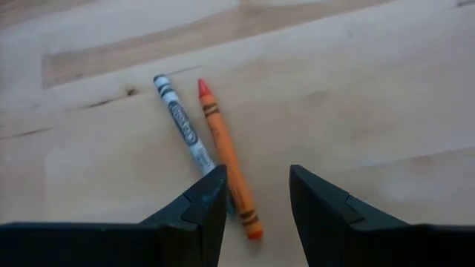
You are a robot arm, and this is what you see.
Prompt: Are the gripper fingertips closer than 0.8 centimeters to the orange crayon at pixel (240, 190)?
[1] No
[2] Yes
Response: 1

